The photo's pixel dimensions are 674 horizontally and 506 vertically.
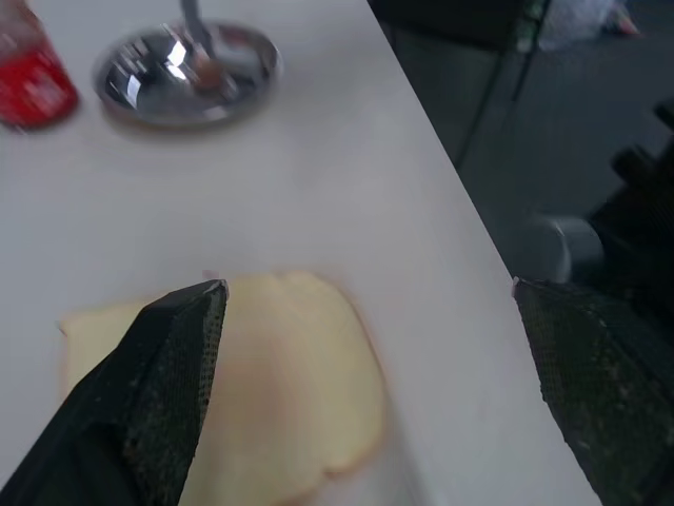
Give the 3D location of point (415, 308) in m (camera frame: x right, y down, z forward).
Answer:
(0.040, 0.026, 0.212)

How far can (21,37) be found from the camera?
0.850 feet

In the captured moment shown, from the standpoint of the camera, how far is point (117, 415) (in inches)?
2.17

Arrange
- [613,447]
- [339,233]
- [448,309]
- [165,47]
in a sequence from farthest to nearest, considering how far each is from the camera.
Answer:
1. [165,47]
2. [339,233]
3. [448,309]
4. [613,447]

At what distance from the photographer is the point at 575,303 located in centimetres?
7.7

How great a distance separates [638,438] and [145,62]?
387 mm

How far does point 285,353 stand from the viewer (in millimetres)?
189

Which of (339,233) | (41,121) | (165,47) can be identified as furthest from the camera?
(165,47)

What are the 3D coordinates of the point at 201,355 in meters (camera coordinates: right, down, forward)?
(-0.027, 0.019, 0.081)

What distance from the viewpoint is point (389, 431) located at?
175 mm

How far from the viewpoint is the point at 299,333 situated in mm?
195

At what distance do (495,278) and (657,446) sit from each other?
0.17m

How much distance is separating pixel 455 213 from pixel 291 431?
15.9 centimetres

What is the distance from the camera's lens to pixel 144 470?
0.06 m

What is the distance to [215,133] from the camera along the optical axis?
0.30 metres

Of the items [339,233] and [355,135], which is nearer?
[339,233]

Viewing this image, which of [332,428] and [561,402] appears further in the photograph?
[332,428]

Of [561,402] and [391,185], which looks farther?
[391,185]

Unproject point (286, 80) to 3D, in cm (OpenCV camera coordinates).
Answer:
(-4.1, -14.7, 34.3)

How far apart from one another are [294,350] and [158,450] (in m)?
0.13

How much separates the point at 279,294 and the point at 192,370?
0.435ft

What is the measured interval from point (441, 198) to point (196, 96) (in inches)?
8.21

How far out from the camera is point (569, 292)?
3.23 inches
